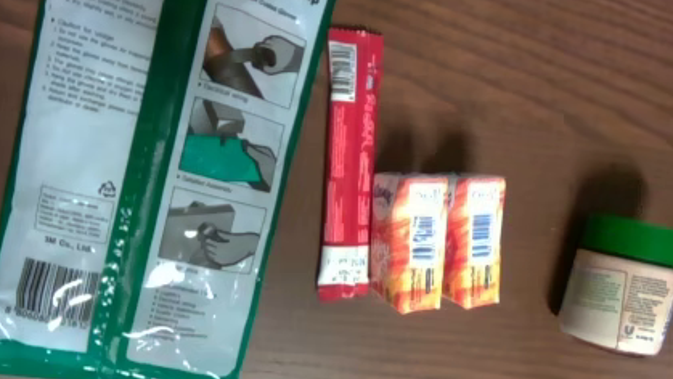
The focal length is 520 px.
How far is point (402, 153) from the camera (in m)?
0.322
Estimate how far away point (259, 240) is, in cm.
29.3
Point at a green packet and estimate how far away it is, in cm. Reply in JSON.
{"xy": [171, 82], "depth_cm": 26.2}
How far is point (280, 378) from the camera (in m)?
0.329
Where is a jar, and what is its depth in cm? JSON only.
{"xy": [632, 262], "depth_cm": 32.2}
